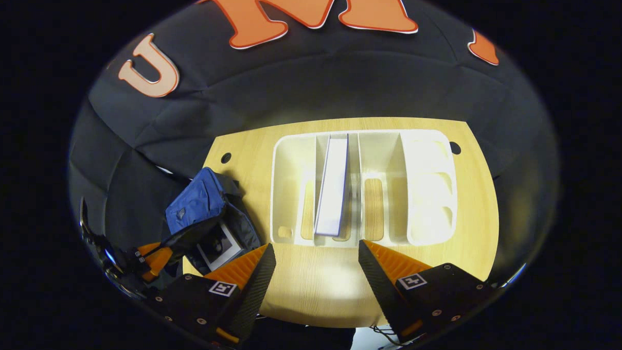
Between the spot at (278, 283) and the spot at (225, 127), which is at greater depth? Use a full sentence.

Between the spot at (278, 283) and the spot at (225, 127), the object deeper in the scene is the spot at (225, 127).

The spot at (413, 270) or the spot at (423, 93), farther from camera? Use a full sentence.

Of the pair the spot at (413, 270) and the spot at (423, 93), the one farther out is the spot at (423, 93).

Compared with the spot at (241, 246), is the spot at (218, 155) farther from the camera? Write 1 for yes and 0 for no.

1

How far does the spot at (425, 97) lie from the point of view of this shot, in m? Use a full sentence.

Along the camera's viewing axis, the spot at (425, 97) is 0.337 m out.

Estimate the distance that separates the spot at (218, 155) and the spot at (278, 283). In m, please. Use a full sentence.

Measured point to point, the spot at (218, 155) and the spot at (278, 283) are 0.614 m apart.

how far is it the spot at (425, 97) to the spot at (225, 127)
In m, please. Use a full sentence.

The distance from the spot at (425, 97) to the spot at (225, 127) is 0.729 m.

